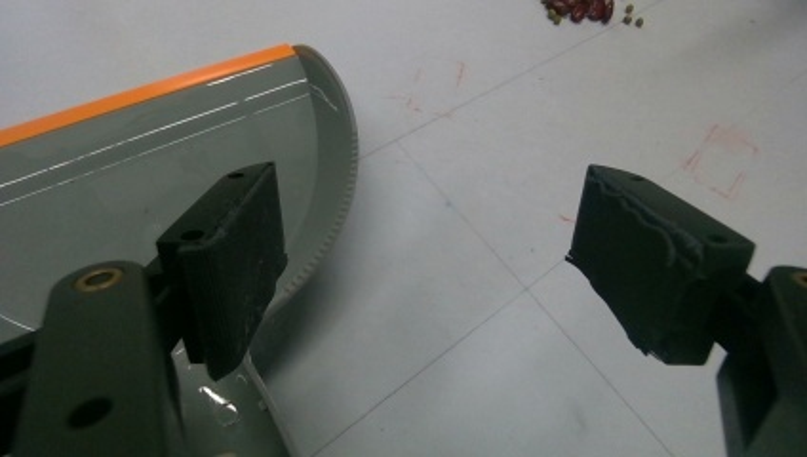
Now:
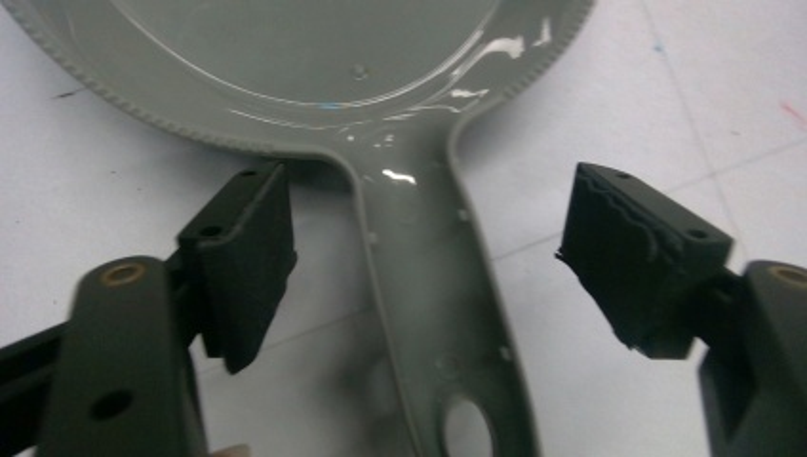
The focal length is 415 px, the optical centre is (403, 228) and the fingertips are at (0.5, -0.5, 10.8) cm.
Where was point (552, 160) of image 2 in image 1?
[383, 319]
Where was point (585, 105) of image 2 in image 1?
[399, 264]
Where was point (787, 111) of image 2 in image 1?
[566, 221]
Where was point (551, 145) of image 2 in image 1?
[378, 306]
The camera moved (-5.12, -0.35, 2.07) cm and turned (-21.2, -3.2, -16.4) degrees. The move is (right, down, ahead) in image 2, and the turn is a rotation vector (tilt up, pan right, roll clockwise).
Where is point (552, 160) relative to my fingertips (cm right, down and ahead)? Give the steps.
In image 1: (383, 319)
Lens distortion: small
With the camera's turn undone = (383, 319) rotated by (21.2, 3.2, 16.4) degrees = (404, 160)
Parallax in x = 404 - 552 = -148 px
Pixels from centre = 404 - 403 = 1 px
Depth = (focal length · move right - pixels from centre · move ahead) / parallax = (415 · (-5.12) - 1 · 2.07) / (-148) = (-2124.8 - 2.07) / (-148) = -2126.87 / (-148) = 14.4 cm
Right of the camera = (x - centre x) · depth / focal length = (552 - 403) · 14.4 / 415 = 5.2 cm
Down from the camera = (y - centre y) · depth / focal length = (160 - 228) · 14.4 / 415 = -2.4 cm
Offset = (right, down, depth) - fingertips = (5.2, -2.4, 14.4) - (0.5, -0.5, 10.8) = (4.7, -1.9, 3.6) cm
Between the fingers? no
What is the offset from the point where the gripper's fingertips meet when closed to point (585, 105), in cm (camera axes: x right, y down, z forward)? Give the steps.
In image 1: (399, 264)
Lens distortion: small
With the camera's turn undone = (399, 264) rotated by (21.2, 3.2, 16.4) degrees = (435, 110)
Parallax in x = 435 - 585 = -150 px
Pixels from centre = 435 - 403 = 32 px
Depth = (focal length · move right - pixels from centre · move ahead) / parallax = (415 · (-5.12) - 32 · 2.07) / (-150) = (-2124.8 - 66.24) / (-150) = -2191.04 / (-150) = 14.6 cm
Right of the camera = (x - centre x) · depth / focal length = (585 - 403) · 14.6 / 415 = 6.4 cm
Down from the camera = (y - centre y) · depth / focal length = (105 - 228) · 14.6 / 415 = -4.3 cm
Offset = (right, down, depth) - fingertips = (6.4, -4.3, 14.6) - (0.5, -0.5, 10.8) = (5.9, -3.8, 3.8) cm
Between the fingers? no
